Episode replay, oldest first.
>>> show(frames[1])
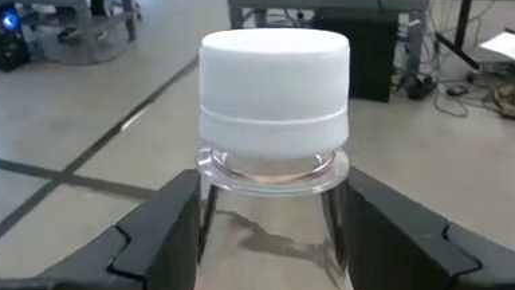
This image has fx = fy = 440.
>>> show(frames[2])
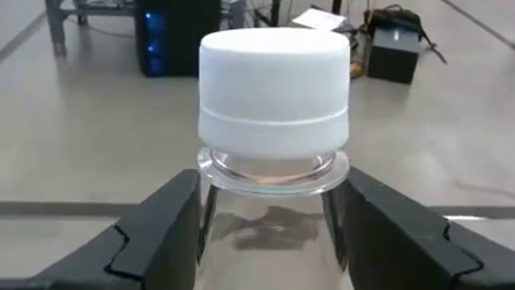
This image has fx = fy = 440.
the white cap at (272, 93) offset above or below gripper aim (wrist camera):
up: 0.026 meters
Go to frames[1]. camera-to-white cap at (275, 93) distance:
0.097 meters
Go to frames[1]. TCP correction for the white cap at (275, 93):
left: 0.002 meters; up: 0.027 meters
